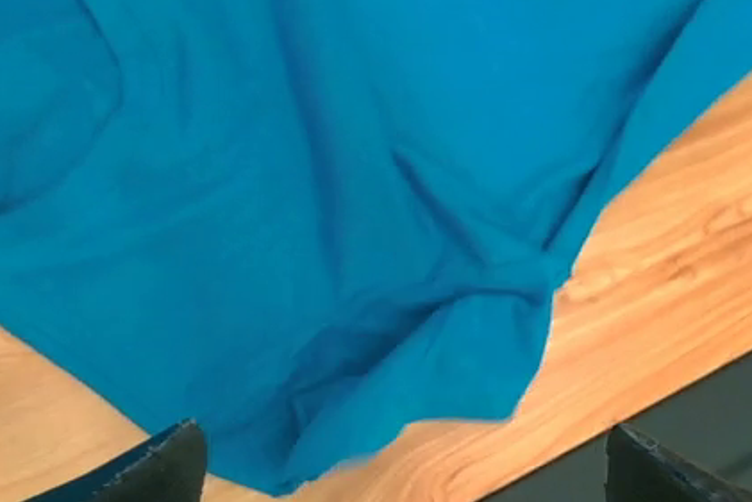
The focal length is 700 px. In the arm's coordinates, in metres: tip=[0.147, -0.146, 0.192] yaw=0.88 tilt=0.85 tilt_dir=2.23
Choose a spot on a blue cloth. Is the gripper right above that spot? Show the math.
Blue cloth: at (275, 168)
Spot straight below the gripper: (312, 371)
Offset right in the picture ≈ -0.017 m
Offset up in the picture ≈ 0.094 m
Picture right, in the arm's axes = (cos(yaw), sin(yaw)) = (cos(0.88), sin(0.88)) = (0.637, 0.771)
Picture up, in the arm's axes = (-sin(yaw), cos(yaw)) = (-0.771, 0.637)
Move = offset right * picture right + offset up * picture up = -0.017 * (0.637, 0.771) + 0.094 * (-0.771, 0.637) = (-0.083, 0.047) m
Goal = tip + move = (0.147, -0.146) + (-0.083, 0.047) = (0.064, -0.099) m
Length of the move = sqrt((-0.083)^2 + 0.047^2) = 0.095 m
Lined up (within 0.02 m)? 0.095 >= 0.02, so no
